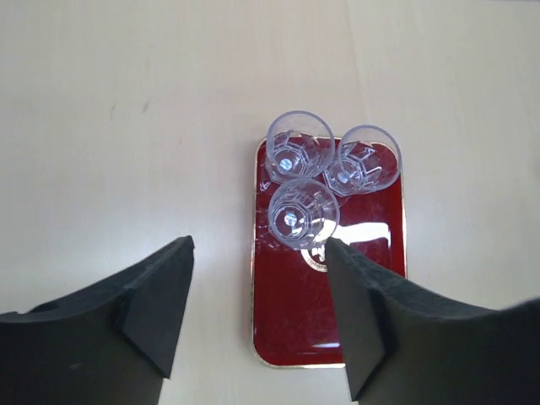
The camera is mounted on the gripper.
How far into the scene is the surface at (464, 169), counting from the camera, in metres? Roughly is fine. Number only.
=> 0.41
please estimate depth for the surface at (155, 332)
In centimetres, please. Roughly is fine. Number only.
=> 10
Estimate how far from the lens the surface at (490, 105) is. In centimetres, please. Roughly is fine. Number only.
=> 43
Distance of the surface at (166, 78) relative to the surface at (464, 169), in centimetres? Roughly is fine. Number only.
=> 37
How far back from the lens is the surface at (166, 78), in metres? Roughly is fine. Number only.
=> 0.37
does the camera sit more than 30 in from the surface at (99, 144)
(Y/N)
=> N
